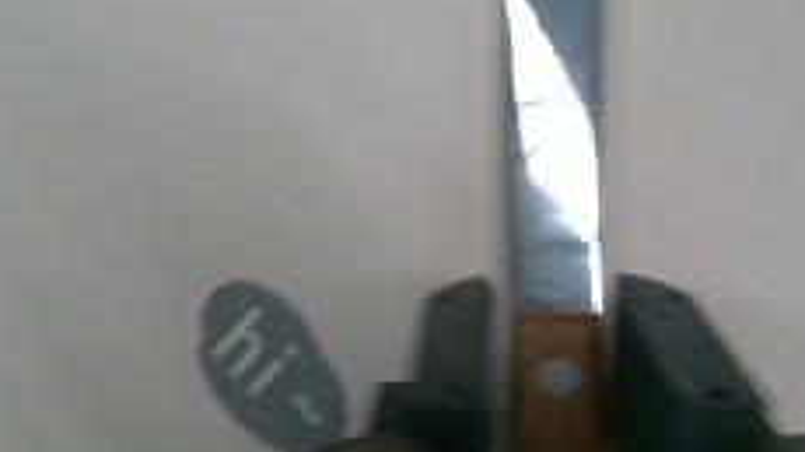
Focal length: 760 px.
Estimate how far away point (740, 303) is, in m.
0.114
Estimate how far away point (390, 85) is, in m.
0.126
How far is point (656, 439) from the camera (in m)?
0.078
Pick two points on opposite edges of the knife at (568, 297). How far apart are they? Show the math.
Physical span ≈ 1.1 cm
Opposite edges: (513, 298), (601, 297)
Apparent span = sqrt((601 - 513)^2 + (298 - 297)^2) = 88 px
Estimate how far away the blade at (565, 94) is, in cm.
11.8
